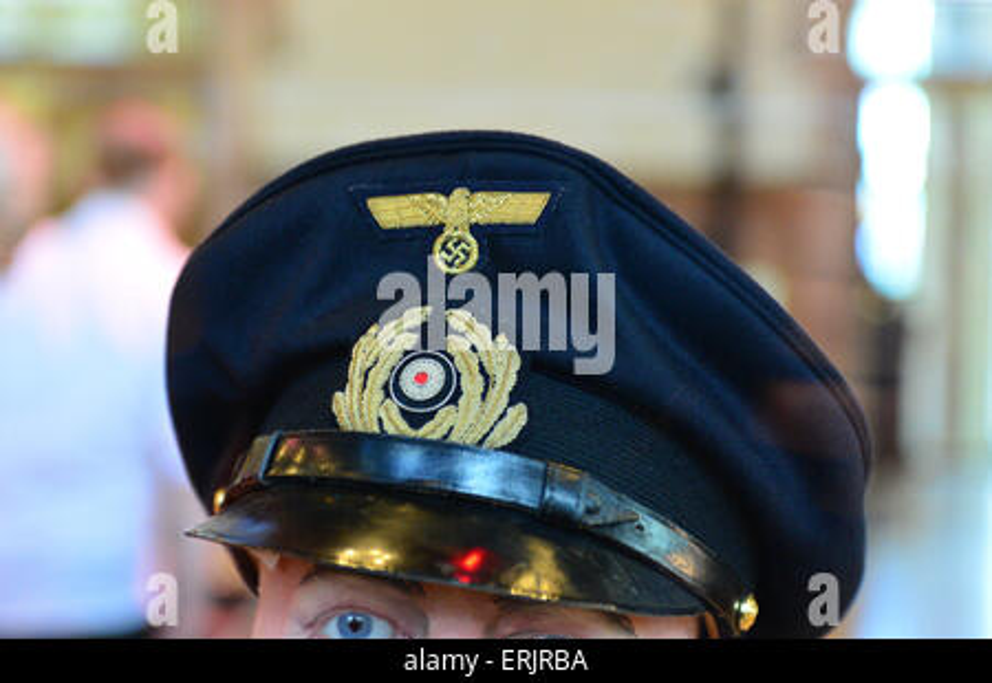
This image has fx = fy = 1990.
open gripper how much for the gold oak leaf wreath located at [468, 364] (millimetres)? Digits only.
62
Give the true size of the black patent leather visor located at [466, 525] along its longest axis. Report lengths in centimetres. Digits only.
18.8
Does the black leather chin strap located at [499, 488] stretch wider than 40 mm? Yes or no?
no
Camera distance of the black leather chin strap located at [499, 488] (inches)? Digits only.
28.6
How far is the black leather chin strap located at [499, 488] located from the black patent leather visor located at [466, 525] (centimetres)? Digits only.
2.0
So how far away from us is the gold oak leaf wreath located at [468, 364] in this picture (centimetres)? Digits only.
75.3
